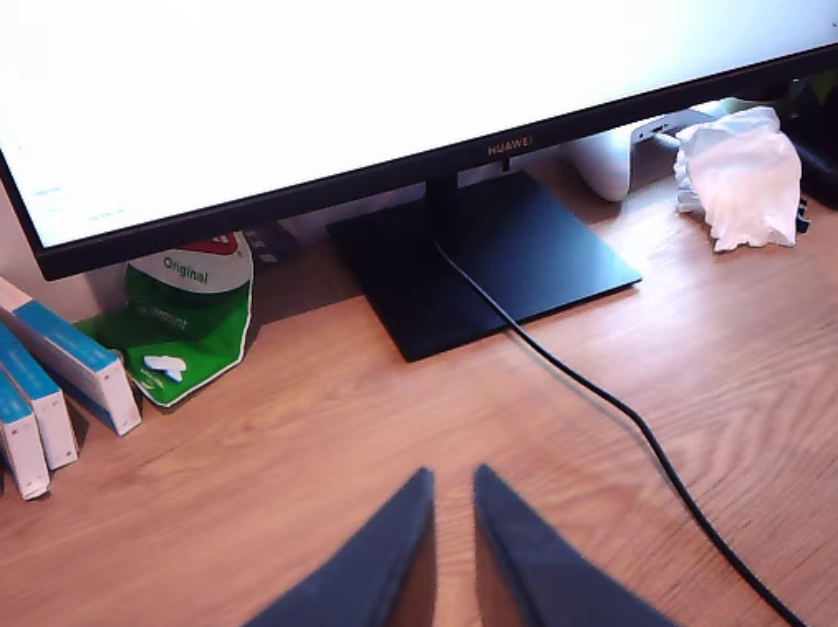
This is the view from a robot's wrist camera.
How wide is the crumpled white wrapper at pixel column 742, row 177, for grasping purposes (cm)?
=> 9.3 centimetres
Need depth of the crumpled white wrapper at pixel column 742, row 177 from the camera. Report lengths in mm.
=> 574 millimetres
